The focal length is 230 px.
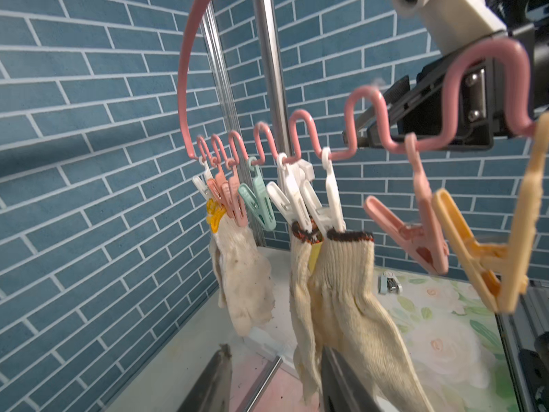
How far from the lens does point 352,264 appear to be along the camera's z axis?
0.173m

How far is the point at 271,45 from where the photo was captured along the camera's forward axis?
233 mm

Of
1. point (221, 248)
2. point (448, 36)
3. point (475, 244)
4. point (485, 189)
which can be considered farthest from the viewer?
point (485, 189)

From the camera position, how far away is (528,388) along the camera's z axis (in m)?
0.369

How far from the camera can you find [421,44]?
49.3cm

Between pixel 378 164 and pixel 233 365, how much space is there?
585mm

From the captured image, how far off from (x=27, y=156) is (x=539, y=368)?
940 mm

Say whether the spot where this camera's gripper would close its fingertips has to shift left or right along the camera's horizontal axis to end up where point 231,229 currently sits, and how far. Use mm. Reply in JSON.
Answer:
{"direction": "left", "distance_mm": 55}

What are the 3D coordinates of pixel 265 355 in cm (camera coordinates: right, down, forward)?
(-2.1, 30.4, 48.4)

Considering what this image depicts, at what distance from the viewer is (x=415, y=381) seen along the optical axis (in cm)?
16.2

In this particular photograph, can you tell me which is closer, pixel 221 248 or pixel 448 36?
pixel 448 36

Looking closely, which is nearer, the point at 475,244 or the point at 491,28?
the point at 475,244

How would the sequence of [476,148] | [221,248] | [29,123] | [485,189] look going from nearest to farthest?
[476,148] < [221,248] < [29,123] < [485,189]

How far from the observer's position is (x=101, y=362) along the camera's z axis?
1.579ft

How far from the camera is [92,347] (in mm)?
467

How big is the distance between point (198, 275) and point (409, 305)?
59.5cm

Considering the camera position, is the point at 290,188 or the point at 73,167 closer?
the point at 290,188

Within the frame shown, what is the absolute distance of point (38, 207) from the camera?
0.398 metres

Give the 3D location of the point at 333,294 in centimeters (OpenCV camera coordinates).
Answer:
(4.8, 6.9, 18.5)

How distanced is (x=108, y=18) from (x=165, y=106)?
0.581 ft

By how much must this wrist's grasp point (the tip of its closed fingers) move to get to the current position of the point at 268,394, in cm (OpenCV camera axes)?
(-1.1, 28.7, 33.6)

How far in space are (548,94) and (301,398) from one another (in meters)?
0.497

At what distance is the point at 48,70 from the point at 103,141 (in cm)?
12.5

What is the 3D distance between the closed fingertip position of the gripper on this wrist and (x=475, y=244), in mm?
113

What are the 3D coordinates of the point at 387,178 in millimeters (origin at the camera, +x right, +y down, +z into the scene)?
(303, -66, 625)

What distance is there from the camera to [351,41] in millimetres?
552

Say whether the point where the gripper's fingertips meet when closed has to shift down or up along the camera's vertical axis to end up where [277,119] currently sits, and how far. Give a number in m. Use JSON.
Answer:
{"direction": "up", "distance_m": 0.143}
